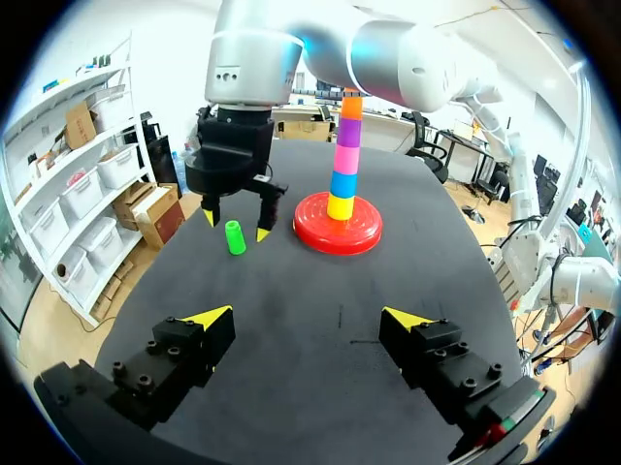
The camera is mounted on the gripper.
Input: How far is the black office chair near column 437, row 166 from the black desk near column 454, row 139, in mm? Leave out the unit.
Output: 829
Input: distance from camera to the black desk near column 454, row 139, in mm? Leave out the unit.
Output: 1869
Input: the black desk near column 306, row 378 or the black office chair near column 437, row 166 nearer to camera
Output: black desk
